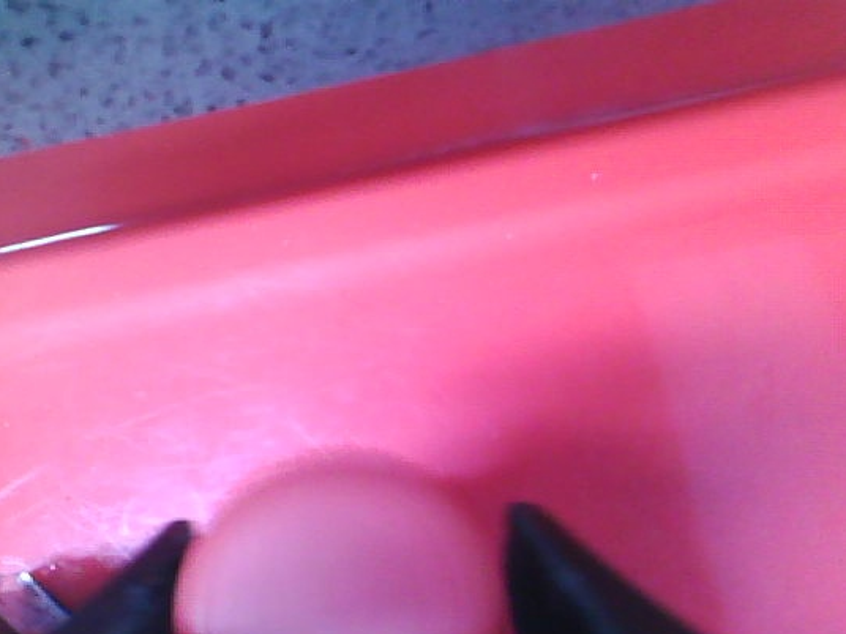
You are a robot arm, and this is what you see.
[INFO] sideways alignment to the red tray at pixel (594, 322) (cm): right: 5.0
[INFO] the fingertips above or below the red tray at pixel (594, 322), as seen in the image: below
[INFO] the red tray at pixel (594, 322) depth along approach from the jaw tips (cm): 6.2
